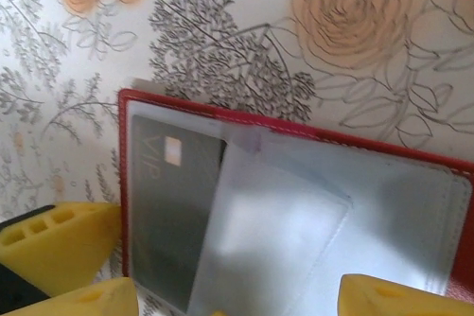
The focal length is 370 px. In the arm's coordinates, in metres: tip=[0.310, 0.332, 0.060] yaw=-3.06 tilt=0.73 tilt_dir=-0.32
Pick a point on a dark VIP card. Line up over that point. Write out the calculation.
Dark VIP card: pixel (175, 168)
Going straight down, the gripper lands at: (305, 246)
Gap right in the image ≈ -0.059 m
Gap up in the image ≈ 0.019 m
Image right, in the arm's axes = (cos(yaw), sin(yaw)) = (cos(-3.06), sin(-3.06)) = (-0.997, -0.082)
Image up, in the arm's axes = (-sin(yaw), cos(yaw)) = (0.082, -0.997)
Move = gap right · image right + gap up · image up = -0.059 · (-0.997, -0.082) + 0.019 · (0.082, -0.997) = (0.060, -0.014) m
Goal = tip + move = (0.310, 0.332) + (0.060, -0.014) = (0.370, 0.318) m
Length of the move = √(0.060² + (-0.014)²) = 0.062 m
Lined up before moving (within 0.02 m)? 0.062 ≥ 0.02, so no
